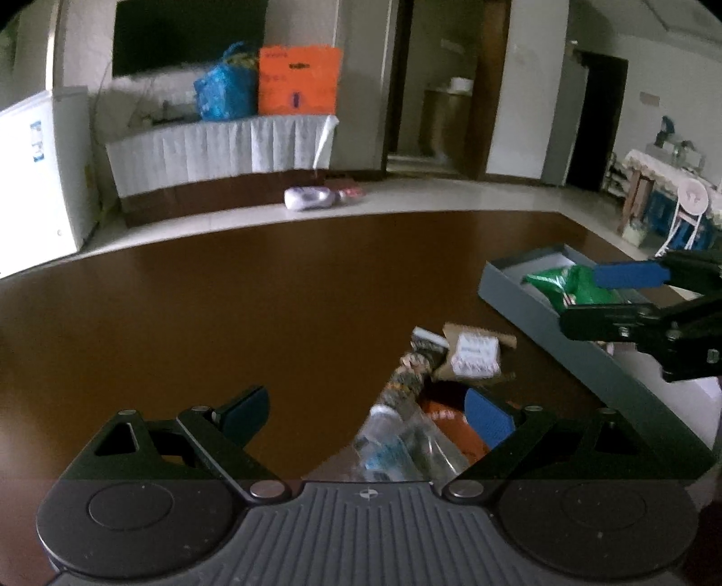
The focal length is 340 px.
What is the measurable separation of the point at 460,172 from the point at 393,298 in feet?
11.152

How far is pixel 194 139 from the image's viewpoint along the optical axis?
1529 millimetres

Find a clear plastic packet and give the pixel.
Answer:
(397, 440)

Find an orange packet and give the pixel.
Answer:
[451,424]

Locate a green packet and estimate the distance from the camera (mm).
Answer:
[569, 283], 306 mm

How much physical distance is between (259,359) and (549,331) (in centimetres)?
28.5

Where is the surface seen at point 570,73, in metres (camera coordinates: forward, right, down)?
(2.892, 2.523, -2.865)

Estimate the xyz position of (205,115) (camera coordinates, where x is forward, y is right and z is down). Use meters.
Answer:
(1.516, -0.903, -1.045)

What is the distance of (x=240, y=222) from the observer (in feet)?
5.687

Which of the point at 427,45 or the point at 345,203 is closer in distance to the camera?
the point at 345,203

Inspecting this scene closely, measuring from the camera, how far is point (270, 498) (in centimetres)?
6.0

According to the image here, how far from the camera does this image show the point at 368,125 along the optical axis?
232.5cm

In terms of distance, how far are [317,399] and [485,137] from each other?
11.224 ft

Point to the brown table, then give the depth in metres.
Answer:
(226, 324), 0.327 metres

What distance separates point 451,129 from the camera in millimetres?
3519

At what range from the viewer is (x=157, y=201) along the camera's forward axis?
165.3 cm

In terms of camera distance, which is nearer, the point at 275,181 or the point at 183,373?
the point at 183,373

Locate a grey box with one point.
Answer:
[564,342]

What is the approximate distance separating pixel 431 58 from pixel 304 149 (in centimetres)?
302.1

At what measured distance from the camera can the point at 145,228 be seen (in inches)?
64.83

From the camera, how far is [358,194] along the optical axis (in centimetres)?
219.2

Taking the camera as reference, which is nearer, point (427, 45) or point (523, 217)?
point (523, 217)
